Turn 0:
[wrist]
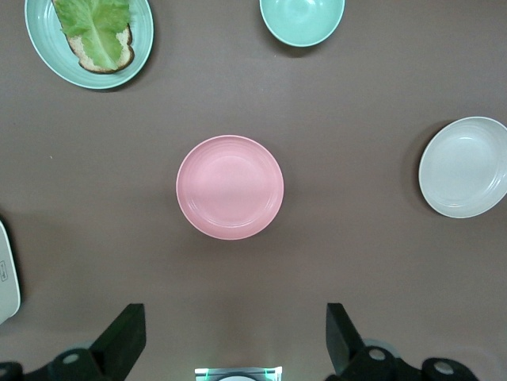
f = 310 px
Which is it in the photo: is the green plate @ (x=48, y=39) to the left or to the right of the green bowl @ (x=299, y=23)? Left
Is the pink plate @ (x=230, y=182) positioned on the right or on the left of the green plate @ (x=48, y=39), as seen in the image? Right
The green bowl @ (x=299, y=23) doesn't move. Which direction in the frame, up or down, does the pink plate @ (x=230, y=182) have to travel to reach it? Up
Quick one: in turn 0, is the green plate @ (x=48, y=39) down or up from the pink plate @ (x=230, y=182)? Up
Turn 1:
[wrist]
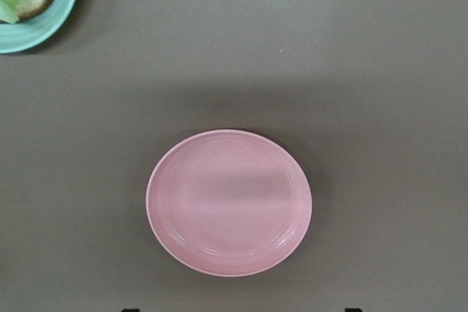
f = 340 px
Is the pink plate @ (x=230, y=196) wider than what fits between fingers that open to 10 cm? Yes
